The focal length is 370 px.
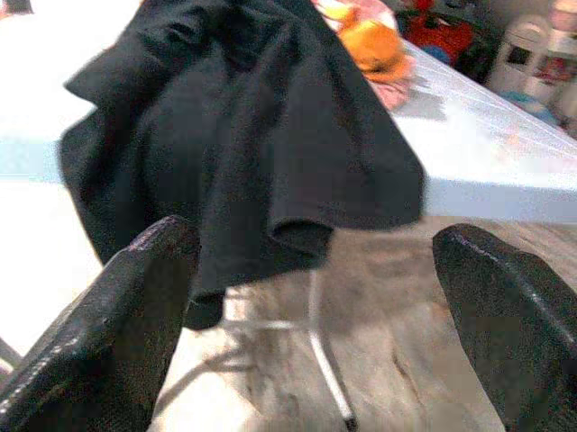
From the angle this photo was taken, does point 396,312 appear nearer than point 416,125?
No

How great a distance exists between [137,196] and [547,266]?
221 millimetres

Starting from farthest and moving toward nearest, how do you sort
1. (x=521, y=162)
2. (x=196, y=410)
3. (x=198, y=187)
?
(x=196, y=410), (x=521, y=162), (x=198, y=187)

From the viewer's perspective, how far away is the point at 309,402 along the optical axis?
2.654ft

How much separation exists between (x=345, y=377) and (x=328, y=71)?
77.4 centimetres

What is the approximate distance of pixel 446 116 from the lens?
42.6 centimetres

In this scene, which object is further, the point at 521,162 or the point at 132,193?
the point at 521,162

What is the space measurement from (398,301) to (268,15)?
0.907 m

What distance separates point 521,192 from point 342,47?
200mm

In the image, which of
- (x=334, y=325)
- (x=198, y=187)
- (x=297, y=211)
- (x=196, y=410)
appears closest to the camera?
(x=297, y=211)

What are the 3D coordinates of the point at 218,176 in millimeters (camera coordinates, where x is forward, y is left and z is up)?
(222, 42, 22)

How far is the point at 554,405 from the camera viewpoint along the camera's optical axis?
2.38 inches

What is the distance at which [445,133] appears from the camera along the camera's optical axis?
382 mm

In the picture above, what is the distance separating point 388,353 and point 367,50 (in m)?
0.783

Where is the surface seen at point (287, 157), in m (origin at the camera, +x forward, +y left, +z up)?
(0.222, 0.001, 0.034)

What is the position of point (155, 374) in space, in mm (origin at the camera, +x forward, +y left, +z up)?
(72, 26, -32)

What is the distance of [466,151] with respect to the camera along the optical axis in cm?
35.3

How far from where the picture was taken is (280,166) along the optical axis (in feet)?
0.723

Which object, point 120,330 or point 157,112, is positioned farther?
point 157,112

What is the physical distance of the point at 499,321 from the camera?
2.89 inches

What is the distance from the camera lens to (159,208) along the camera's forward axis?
0.241 m

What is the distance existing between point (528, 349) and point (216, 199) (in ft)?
0.573

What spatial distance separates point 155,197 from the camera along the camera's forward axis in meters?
0.238
